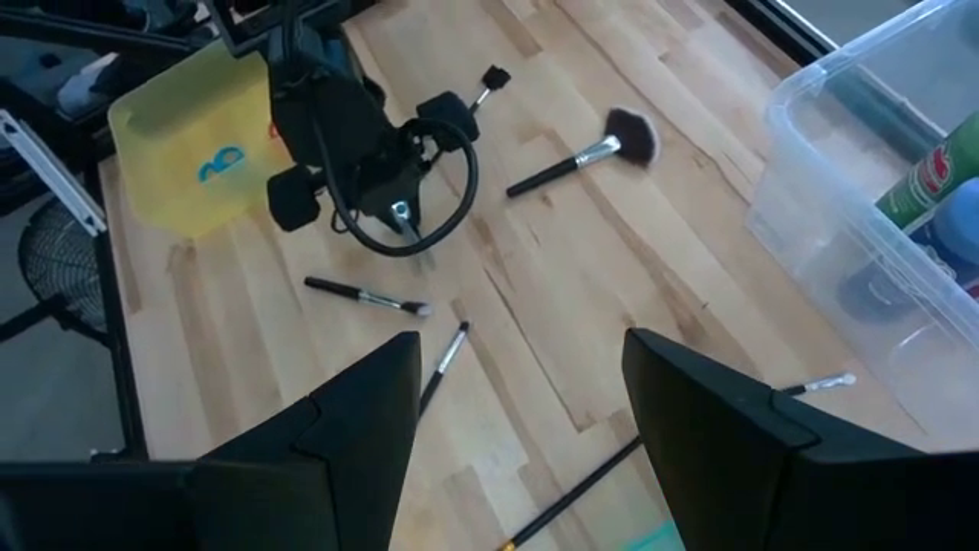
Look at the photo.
> How far is the green paint bottle at <943, 170> from the fingertips, broken down into sideways, up-down and forward-back, in m? Reply in plain English.
Travel 0.282 m to the right, 0.006 m up and 0.223 m forward.
> how far to the blue paint bottle at <875, 296> from the fingertips
Answer in m. Reply in plain English.
About 0.320 m.
